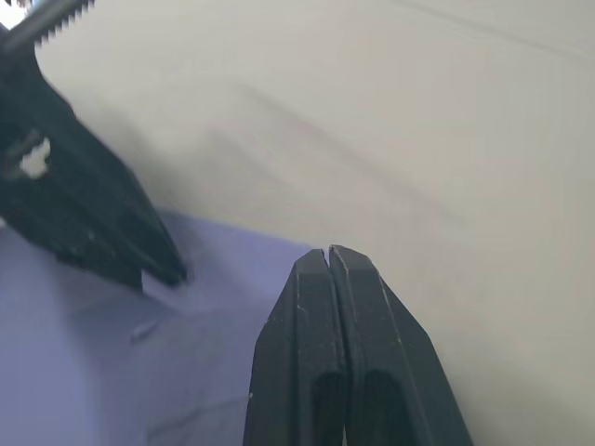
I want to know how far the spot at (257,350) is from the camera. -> 64 millimetres.
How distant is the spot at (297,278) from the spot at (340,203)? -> 70 millimetres.
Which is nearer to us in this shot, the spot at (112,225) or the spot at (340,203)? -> The spot at (112,225).
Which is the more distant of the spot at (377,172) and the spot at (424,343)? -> The spot at (377,172).
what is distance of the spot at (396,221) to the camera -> 131 millimetres.
